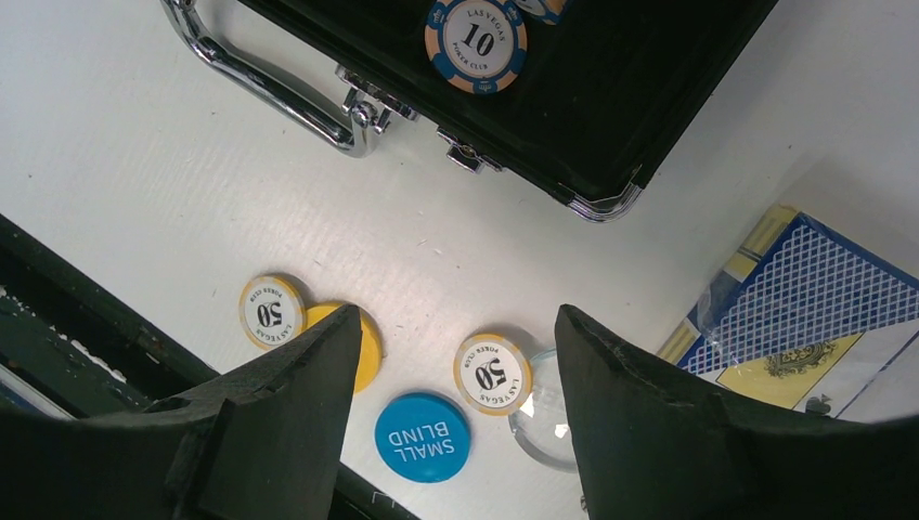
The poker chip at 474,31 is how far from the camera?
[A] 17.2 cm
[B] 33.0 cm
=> [A]
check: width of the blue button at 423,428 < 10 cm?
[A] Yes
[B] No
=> [A]
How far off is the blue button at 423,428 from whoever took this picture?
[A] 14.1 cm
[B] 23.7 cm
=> [B]
